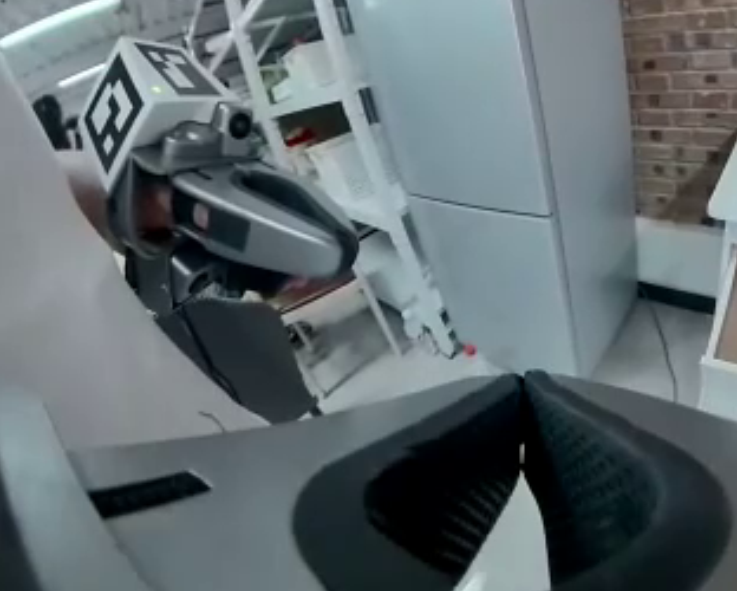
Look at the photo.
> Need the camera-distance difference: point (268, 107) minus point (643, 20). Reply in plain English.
About 113.0 cm.
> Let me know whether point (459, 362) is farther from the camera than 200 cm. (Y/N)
N.
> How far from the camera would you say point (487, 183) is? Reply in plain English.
Roughly 77.9 cm.
